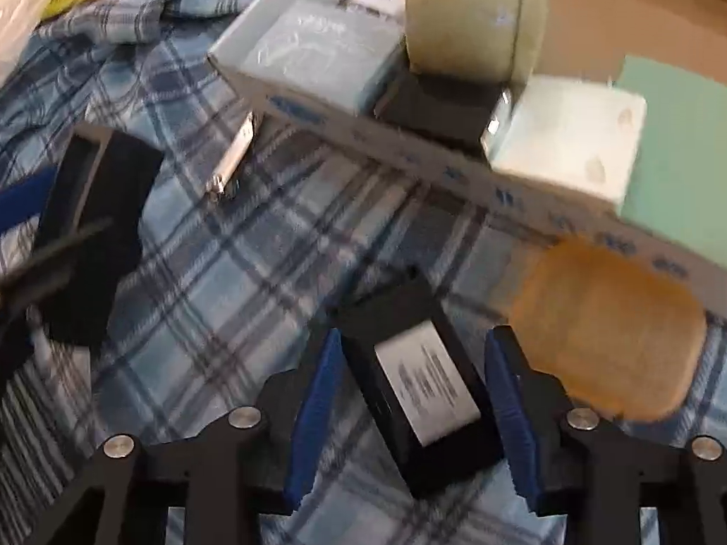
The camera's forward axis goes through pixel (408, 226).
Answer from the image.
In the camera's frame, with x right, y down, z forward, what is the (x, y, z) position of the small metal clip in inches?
-3.1, -1.1, 7.2
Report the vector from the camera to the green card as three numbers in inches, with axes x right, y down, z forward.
4.4, -1.0, 5.4
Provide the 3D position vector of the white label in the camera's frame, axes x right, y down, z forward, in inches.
0.2, 1.7, 4.5
